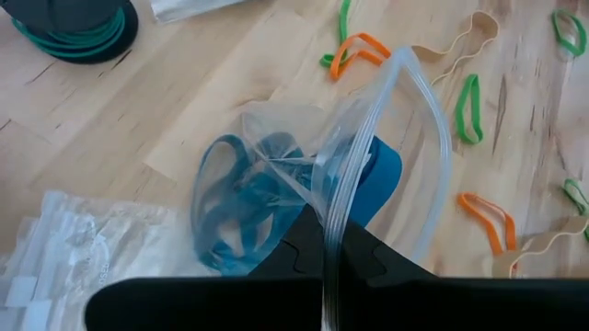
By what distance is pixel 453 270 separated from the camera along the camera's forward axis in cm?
23.8

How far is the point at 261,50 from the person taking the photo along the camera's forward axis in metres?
0.25

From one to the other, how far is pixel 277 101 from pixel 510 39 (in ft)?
0.98

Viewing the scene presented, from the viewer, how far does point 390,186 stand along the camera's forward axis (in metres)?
0.13

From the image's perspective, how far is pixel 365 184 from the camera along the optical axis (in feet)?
0.41

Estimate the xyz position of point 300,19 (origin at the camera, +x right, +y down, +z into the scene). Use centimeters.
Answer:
(0.3, -13.3, 26.6)

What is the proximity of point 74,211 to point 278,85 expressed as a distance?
16.4 cm

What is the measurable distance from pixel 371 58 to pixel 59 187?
25.8cm

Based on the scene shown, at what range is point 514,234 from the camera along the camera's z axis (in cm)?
26.4

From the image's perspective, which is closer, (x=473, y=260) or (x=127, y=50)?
(x=127, y=50)

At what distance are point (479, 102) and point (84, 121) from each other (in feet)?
1.12

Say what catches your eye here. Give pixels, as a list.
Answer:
- clear plastic bag (304, 138)

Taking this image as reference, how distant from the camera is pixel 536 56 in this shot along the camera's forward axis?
34.5 centimetres

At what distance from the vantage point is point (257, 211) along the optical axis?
19.0 centimetres

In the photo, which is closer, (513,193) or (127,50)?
(127,50)

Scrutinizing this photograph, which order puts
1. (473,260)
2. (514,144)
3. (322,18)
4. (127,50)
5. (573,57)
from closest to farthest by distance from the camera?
(127,50) < (473,260) < (322,18) < (514,144) < (573,57)

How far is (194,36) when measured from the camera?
0.23 m

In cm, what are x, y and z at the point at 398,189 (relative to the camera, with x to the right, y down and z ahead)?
(8.4, 1.8, 24.4)
